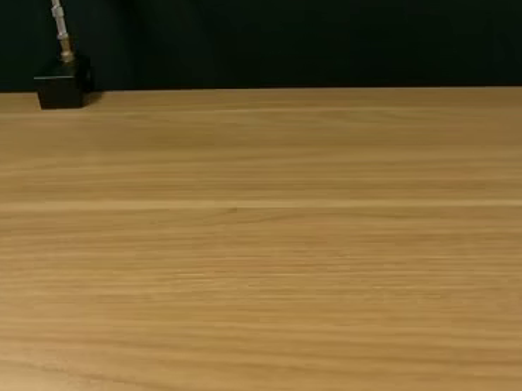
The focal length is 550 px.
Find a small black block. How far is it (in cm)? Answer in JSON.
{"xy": [64, 83], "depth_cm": 56.4}
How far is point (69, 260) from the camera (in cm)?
36.9
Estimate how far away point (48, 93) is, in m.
0.570
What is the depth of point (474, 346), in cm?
29.7
